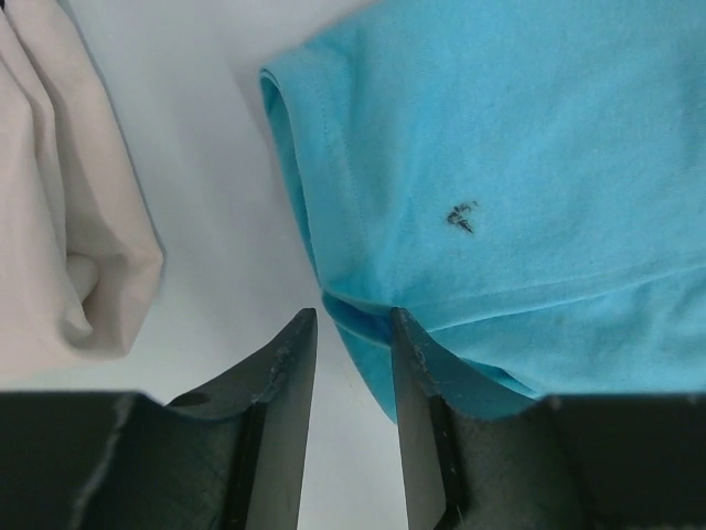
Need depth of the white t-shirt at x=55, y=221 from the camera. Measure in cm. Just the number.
15.4
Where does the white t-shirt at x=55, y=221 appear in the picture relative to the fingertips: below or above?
above
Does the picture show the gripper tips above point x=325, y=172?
no
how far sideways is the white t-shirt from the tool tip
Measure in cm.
left 10.7
